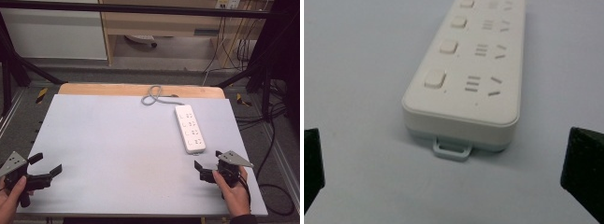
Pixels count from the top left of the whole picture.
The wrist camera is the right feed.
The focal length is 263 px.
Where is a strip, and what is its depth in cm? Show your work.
Position in the image: (471, 66)
Edges: (419, 68), (521, 74)
Apparent span = sqrt((521 - 419)^2 + (74 - 68)^2) = 102 px
Actual span: about 6.9 cm
Depth = focal length * actual span / apparent span = 263 * 6.9 / 102 = 17.8 cm
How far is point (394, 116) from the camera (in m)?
0.193
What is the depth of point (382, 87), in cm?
21.8
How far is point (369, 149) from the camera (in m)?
0.173
